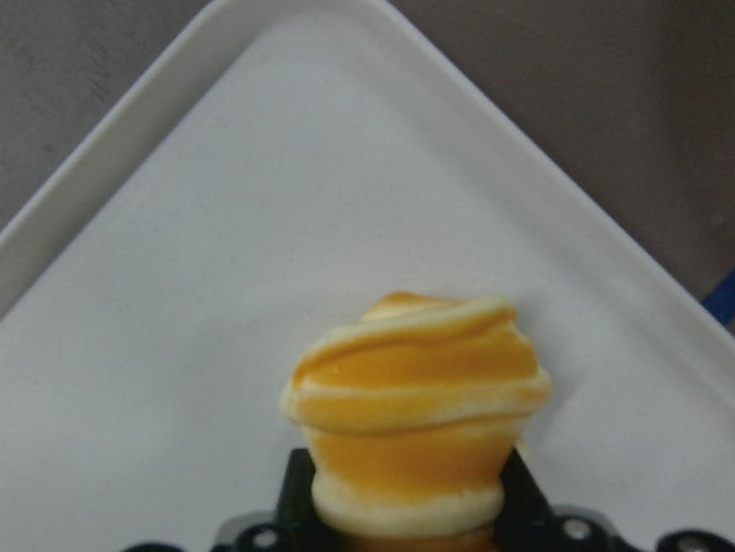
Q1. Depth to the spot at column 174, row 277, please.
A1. about 0.154 meters

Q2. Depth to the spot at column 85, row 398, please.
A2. about 0.155 meters

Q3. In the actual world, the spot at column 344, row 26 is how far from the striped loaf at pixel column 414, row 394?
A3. about 0.096 meters

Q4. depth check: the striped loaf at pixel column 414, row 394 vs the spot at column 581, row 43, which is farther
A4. the spot at column 581, row 43

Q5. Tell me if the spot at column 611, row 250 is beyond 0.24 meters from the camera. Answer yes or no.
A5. no

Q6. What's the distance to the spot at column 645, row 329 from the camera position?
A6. about 0.161 meters

